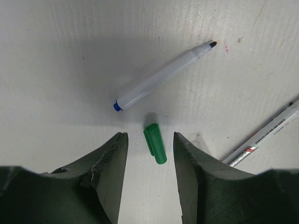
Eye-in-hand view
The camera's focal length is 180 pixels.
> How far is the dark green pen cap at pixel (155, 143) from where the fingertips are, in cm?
1.5 cm
